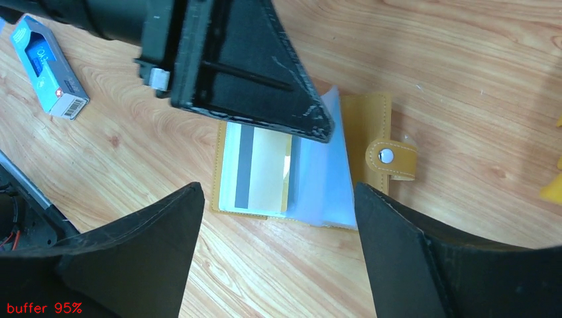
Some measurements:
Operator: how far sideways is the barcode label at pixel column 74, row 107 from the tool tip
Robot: Left: 25.0 centimetres
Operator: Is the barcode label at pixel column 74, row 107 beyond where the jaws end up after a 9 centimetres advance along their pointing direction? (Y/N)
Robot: Y
